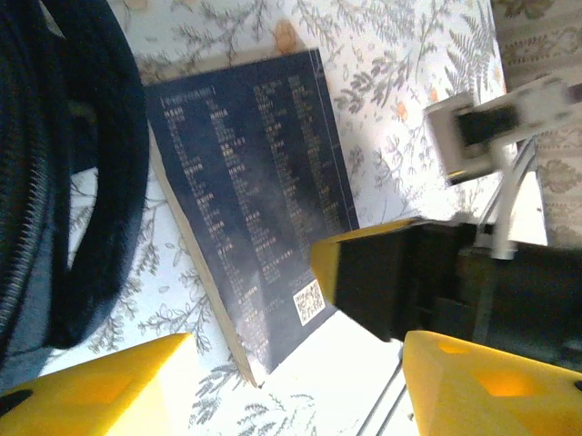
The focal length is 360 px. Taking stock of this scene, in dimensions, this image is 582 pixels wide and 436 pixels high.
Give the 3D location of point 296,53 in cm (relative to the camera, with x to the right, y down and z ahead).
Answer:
(0.1, -10.5, 22.4)

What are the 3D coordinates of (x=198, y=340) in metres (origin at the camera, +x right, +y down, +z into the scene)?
(-0.057, 0.072, 0.209)

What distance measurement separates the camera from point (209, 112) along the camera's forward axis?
0.619ft

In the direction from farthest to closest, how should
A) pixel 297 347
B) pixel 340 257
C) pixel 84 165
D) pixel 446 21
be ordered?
pixel 446 21
pixel 297 347
pixel 340 257
pixel 84 165

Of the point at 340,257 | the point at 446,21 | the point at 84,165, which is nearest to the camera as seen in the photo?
the point at 84,165

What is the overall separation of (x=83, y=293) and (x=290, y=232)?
143mm

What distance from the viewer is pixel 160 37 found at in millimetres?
179

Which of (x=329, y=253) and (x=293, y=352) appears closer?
(x=329, y=253)

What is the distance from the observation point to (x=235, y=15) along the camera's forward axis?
20.4 centimetres

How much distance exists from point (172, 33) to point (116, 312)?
14.7 centimetres

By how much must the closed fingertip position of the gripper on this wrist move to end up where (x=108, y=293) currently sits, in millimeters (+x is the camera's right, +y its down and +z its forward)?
(-59, -11, 14)

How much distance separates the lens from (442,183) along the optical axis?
0.375 m

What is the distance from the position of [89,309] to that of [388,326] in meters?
0.135

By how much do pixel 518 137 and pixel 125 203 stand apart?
0.155 metres

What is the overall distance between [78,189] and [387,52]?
256mm

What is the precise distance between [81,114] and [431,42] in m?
0.316

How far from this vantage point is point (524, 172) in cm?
52.9

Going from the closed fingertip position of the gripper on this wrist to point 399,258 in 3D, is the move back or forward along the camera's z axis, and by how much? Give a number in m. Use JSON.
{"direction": "forward", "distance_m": 0.080}

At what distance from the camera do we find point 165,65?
0.182 meters

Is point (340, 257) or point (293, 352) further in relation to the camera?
point (293, 352)

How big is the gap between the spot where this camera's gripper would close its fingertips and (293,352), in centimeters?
17.8

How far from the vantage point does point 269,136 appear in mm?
216

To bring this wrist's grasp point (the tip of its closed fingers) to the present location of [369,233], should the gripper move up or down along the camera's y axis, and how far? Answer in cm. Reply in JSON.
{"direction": "up", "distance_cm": 2.6}

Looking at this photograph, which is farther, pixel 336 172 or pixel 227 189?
pixel 336 172

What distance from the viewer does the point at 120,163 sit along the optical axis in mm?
110

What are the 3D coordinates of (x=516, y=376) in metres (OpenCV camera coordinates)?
(0.044, 0.031, 0.070)

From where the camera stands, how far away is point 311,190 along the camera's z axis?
24.3 centimetres
